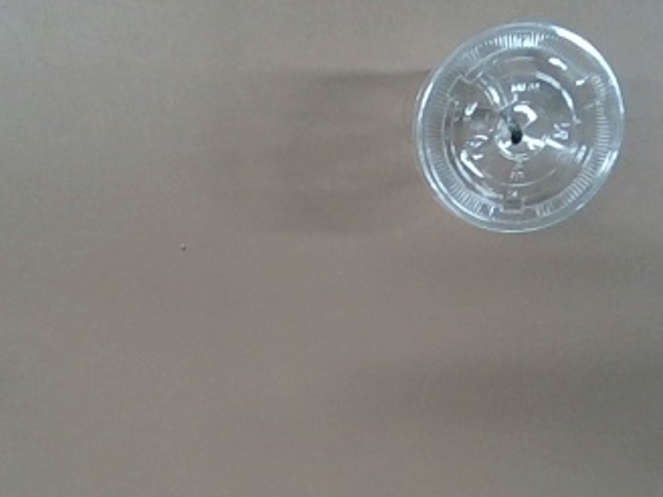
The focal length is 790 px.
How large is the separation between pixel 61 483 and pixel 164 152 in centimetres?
25.8

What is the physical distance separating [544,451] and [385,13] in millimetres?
332

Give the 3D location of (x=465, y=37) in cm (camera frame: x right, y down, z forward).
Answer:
(8.5, -13.3, 51.1)

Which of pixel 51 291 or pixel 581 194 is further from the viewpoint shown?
pixel 51 291

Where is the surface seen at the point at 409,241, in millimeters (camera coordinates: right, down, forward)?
(52, -4, 538)

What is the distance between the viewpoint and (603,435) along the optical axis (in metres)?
0.579

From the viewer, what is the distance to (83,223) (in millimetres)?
521

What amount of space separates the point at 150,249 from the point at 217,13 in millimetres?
159

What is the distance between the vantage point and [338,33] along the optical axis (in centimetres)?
50.6

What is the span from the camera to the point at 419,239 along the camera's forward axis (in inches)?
21.17

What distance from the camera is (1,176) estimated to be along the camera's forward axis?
511 mm

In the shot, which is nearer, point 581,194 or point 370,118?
point 581,194

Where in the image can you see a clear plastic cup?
[522, 126]

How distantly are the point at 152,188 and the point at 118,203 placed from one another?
0.99 inches

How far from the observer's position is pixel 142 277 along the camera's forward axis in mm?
531

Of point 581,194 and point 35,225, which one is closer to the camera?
point 581,194

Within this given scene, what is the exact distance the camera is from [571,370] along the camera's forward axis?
56.6 centimetres

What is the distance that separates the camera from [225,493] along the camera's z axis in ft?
1.873
